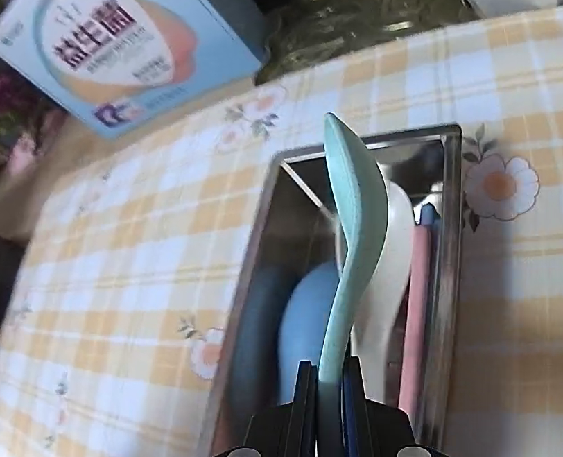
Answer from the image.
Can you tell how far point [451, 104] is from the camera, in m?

0.228

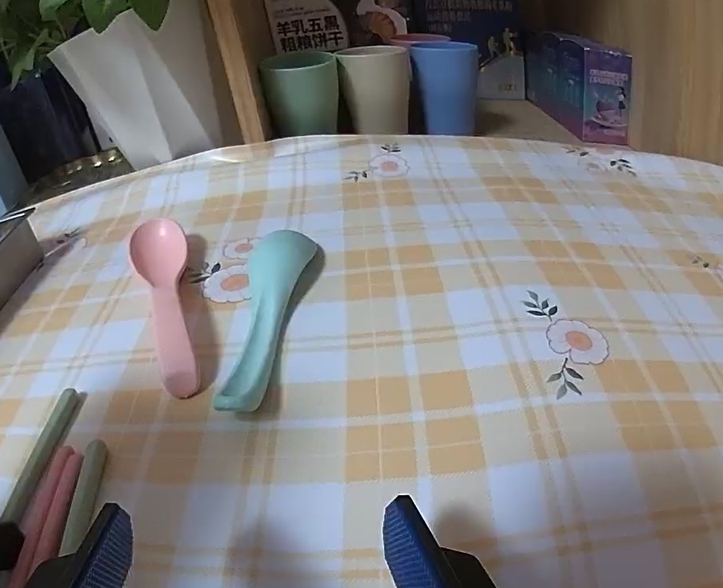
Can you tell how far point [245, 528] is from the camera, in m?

0.146

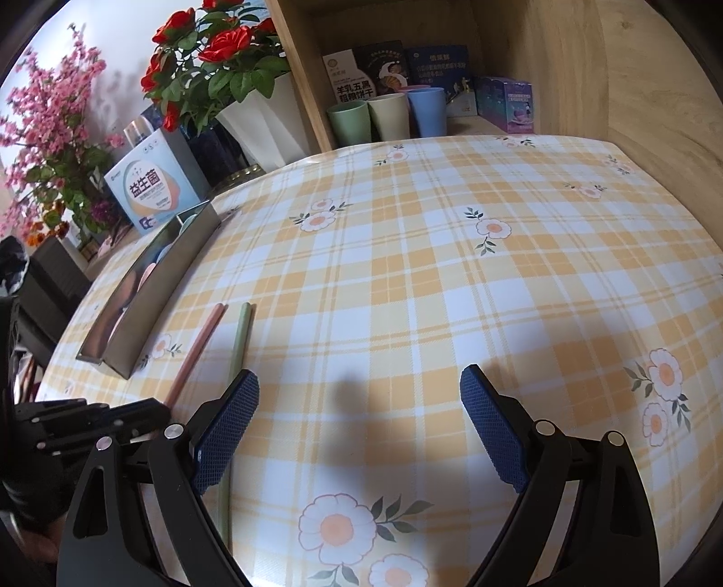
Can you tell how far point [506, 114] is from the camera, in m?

0.404

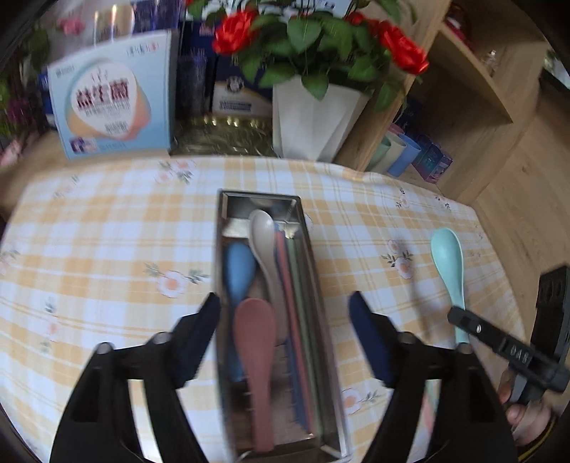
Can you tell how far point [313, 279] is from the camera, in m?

0.201

